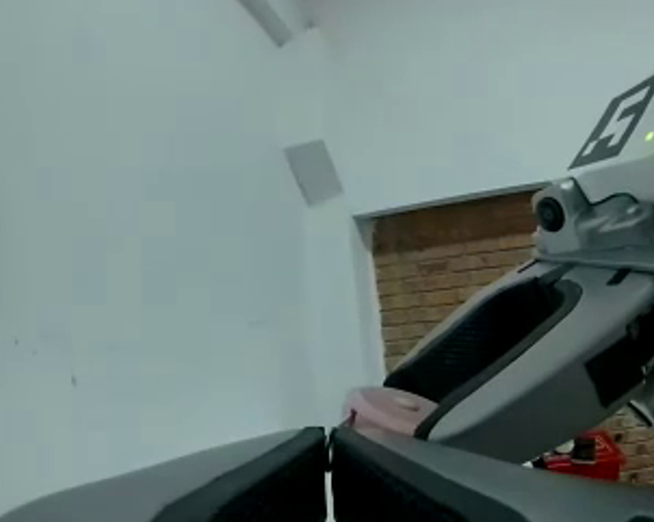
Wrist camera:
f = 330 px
In this image, the depth of the pink case at (384, 412) is roughly 11.4 cm.
In this image, point (427, 241) is behind point (473, 328) by roughly 102.9 cm.
From the camera, point (87, 401) is more distant than point (53, 438) by 6.0 cm.
From the lens, point (189, 118) is about 64.7 cm away.
From the viewpoint of this photo, point (492, 258) is 109.3 cm away.
Seen from the camera, point (154, 245) lies at a depth of 52.9 cm.
The real-world distance between the pink case at (384, 412) and point (189, 118) is approximately 72.3 cm.
